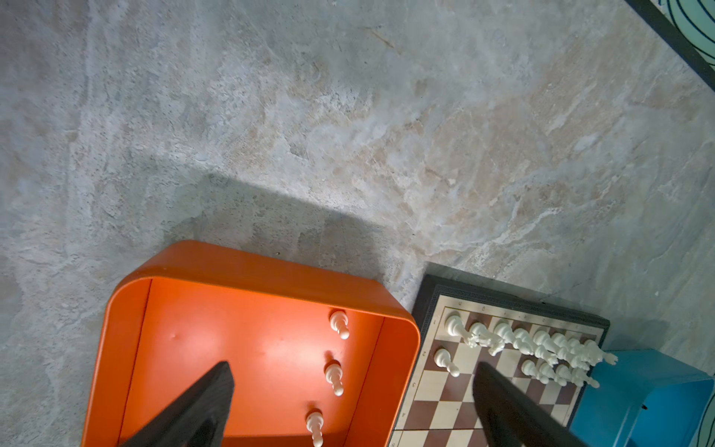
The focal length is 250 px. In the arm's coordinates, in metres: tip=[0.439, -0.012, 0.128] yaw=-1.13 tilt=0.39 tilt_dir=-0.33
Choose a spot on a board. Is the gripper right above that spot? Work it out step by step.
Board: pixel (438, 421)
Where the gripper would land: (321, 297)
Error right in the picture ≈ 0.125 m
Error up in the picture ≈ -0.165 m
Picture right, in the arm's axes = (cos(yaw), sin(yaw)) = (cos(-1.13), sin(-1.13)) = (0.427, -0.904)
Picture up, in the arm's axes = (-sin(yaw), cos(yaw)) = (0.904, 0.427)
Move = error right × picture right + error up × picture up = 0.125 × (0.427, -0.904) + (-0.165) × (0.904, 0.427) = (-0.096, -0.183) m
Target = tip + move = (0.439, -0.012) + (-0.096, -0.183) = (0.343, -0.195) m
Distance to move = √((-0.096)² + (-0.183)²) = 0.207 m
Lined up (within 0.02 m)? 0.207 ≥ 0.02, so no
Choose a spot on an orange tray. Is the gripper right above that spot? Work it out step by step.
Orange tray: pixel (212, 303)
Where the gripper would land: (321, 297)
Error right in the picture ≈ -0.073 m
Error up in the picture ≈ -0.016 m
Picture right, in the arm's axes = (cos(yaw), sin(yaw)) = (cos(-1.13), sin(-1.13)) = (0.427, -0.904)
Picture up, in the arm's axes = (-sin(yaw), cos(yaw)) = (0.904, 0.427)
Move = error right × picture right + error up × picture up = -0.073 × (0.427, -0.904) + (-0.016) × (0.904, 0.427) = (-0.046, 0.059) m
Target = tip + move = (0.439, -0.012) + (-0.046, 0.059) = (0.393, 0.047) m
Distance to move = √((-0.046)² + 0.059²) = 0.075 m
Lined up (within 0.02 m)? 0.075 ≥ 0.02, so no
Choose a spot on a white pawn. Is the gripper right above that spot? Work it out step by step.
White pawn: pixel (443, 359)
Where the gripper would land: (321, 297)
Error right in the picture ≈ 0.118 m
Error up in the picture ≈ -0.088 m
Picture right, in the arm's axes = (cos(yaw), sin(yaw)) = (cos(-1.13), sin(-1.13)) = (0.427, -0.904)
Picture up, in the arm's axes = (-sin(yaw), cos(yaw)) = (0.904, 0.427)
Move = error right × picture right + error up × picture up = 0.118 × (0.427, -0.904) + (-0.088) × (0.904, 0.427) = (-0.029, -0.144) m
Target = tip + move = (0.439, -0.012) + (-0.029, -0.144) = (0.410, -0.156) m
Distance to move = √((-0.029)² + (-0.144)²) = 0.147 m
Lined up (within 0.02 m)? 0.147 ≥ 0.02, so no
